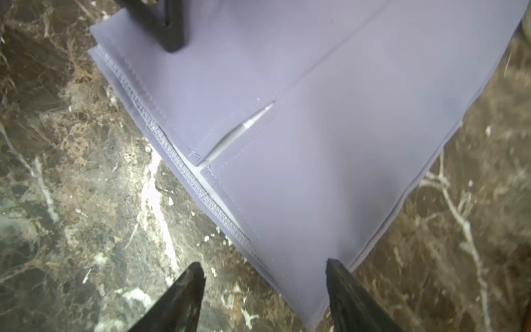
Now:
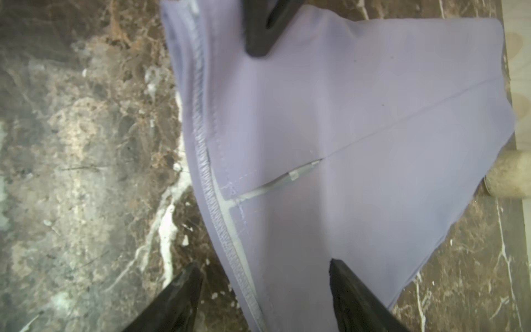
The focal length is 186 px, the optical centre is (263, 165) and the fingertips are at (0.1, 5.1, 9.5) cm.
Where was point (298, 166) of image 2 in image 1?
[250, 115]
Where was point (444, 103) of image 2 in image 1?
out of view
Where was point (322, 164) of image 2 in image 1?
[277, 104]
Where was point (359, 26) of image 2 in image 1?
out of view
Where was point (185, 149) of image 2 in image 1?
[147, 138]
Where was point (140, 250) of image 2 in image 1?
[139, 215]
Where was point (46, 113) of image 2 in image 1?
[57, 143]
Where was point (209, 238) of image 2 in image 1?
[189, 195]
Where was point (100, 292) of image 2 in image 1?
[122, 249]
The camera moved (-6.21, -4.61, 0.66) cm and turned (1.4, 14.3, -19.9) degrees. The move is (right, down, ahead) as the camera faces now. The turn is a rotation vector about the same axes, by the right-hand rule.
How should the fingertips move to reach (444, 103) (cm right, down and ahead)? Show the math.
In image 1: out of view, so can't triangulate
Estimated depth ≈ 20.8 cm
Right of the camera ≈ 20.3 cm
Down from the camera ≈ -6.4 cm
From the fingertips = (right, down, depth) - fingertips = (20.3, -6.4, 20.8) - (0.1, 5.1, 9.5) = (20.2, -11.5, 11.3) cm
Between the fingers? no
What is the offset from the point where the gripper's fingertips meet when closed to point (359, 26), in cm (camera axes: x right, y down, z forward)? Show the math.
In image 1: out of view, so can't triangulate
Estimated depth ≈ 17.8 cm
Right of the camera ≈ 9.2 cm
Down from the camera ≈ -12.4 cm
From the fingertips = (right, down, depth) - fingertips = (9.2, -12.4, 17.8) - (0.1, 5.1, 9.5) = (9.1, -17.5, 8.3) cm
Between the fingers? no
